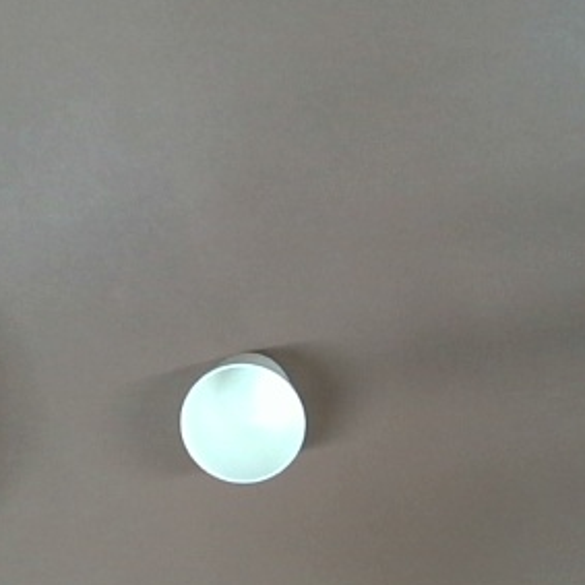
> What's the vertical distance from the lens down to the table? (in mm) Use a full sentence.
The camera is 556 mm above the table.
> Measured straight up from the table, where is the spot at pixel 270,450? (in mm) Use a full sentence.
Relative to the table, the height of the spot at pixel 270,450 is 80 mm.
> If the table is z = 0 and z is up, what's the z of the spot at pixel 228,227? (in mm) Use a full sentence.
Measured up from the table, the spot at pixel 228,227 is at 0 mm.
